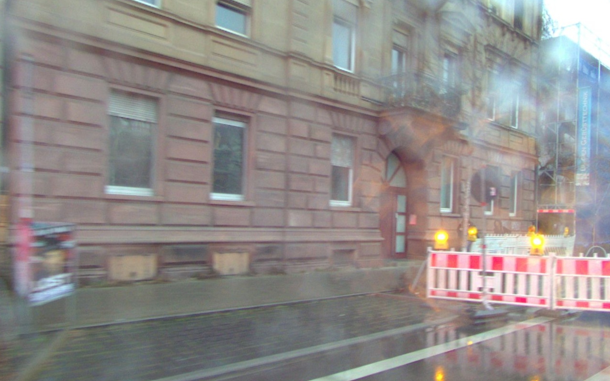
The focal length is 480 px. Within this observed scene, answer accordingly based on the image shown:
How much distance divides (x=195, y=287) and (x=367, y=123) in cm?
693

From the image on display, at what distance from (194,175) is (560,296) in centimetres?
730

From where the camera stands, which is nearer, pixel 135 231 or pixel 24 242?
pixel 24 242

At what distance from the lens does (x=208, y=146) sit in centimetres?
1021

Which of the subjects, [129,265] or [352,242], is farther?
[352,242]

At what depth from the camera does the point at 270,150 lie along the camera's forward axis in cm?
1140

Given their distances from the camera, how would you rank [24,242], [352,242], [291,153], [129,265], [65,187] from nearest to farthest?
[24,242], [65,187], [129,265], [291,153], [352,242]

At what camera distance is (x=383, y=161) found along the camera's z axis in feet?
46.3

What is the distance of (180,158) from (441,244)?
32.3 feet

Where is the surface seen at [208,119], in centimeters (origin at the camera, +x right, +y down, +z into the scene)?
(-207, -145, 1024)

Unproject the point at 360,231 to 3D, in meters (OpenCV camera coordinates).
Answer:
(1.55, 1.12, 13.41)

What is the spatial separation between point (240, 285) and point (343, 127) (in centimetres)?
563

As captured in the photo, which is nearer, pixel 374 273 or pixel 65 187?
pixel 65 187

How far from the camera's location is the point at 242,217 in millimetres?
10780

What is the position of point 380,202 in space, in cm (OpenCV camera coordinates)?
(240, 37, 1528)

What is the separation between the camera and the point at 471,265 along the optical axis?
914 cm

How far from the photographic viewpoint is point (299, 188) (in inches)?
469

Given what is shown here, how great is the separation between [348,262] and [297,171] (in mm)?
3124

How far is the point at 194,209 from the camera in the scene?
9900mm

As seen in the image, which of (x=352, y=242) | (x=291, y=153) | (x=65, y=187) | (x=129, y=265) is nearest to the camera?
(x=65, y=187)

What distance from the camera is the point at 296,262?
38.3ft

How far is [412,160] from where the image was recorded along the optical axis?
16.0 m

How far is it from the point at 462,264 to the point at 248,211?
15.5 feet
